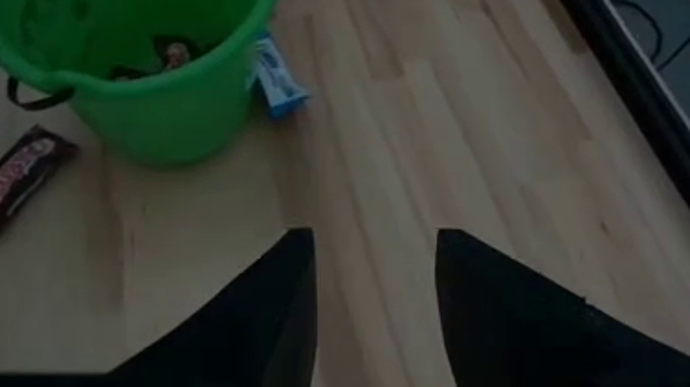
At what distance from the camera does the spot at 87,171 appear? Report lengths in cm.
~41.7 cm
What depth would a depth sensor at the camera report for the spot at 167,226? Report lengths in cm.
~40.1 cm
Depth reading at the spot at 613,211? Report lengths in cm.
~41.8 cm
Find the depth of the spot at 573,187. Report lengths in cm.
~42.5 cm
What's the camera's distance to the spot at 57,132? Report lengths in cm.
~43.0 cm
